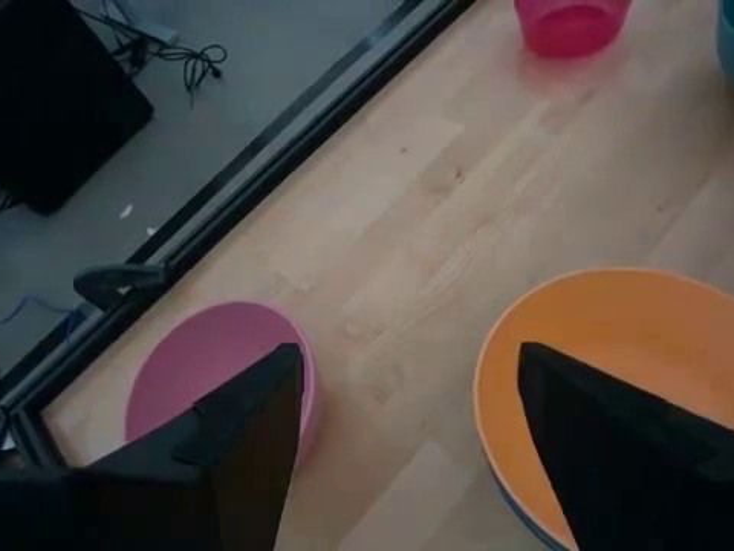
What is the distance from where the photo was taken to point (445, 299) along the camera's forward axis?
41.5 cm

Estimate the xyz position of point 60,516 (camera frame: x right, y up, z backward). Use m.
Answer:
(-0.022, -0.017, -0.035)

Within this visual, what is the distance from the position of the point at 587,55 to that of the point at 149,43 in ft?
8.080

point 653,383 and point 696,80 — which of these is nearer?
point 653,383

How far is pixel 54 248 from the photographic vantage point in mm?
1815

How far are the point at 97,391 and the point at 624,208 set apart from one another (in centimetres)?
50.4

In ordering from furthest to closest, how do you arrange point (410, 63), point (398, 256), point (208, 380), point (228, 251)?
point (410, 63)
point (228, 251)
point (398, 256)
point (208, 380)

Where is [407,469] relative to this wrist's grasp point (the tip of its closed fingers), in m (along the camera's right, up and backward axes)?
(0.018, -0.119, -0.245)

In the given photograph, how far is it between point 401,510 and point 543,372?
0.289 m

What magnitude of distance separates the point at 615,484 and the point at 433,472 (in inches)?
11.72

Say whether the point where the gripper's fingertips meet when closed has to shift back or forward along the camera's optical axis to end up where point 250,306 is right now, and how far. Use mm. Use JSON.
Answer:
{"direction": "forward", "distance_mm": 273}

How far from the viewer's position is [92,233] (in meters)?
1.802

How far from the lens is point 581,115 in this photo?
476 mm

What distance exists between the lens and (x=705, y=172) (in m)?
0.409

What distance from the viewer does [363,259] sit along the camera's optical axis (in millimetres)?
459

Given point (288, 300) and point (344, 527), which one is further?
point (288, 300)

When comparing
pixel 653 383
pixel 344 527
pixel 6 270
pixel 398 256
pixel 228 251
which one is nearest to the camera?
pixel 653 383

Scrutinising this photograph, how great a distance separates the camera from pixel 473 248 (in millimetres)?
433

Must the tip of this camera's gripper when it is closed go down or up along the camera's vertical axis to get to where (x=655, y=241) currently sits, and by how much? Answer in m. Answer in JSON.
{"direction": "up", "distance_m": 0.047}

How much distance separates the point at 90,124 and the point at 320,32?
0.978 meters

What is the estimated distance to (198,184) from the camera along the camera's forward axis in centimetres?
178.2

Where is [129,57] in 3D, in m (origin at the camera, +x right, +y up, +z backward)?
(-1.145, 1.049, -2.381)

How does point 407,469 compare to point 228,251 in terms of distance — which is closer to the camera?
point 407,469

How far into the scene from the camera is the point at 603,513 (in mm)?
75

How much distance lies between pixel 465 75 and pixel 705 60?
0.755ft

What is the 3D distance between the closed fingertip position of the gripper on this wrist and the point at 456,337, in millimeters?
294

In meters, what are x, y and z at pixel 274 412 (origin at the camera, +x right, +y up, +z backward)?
(-0.015, -0.023, -0.081)
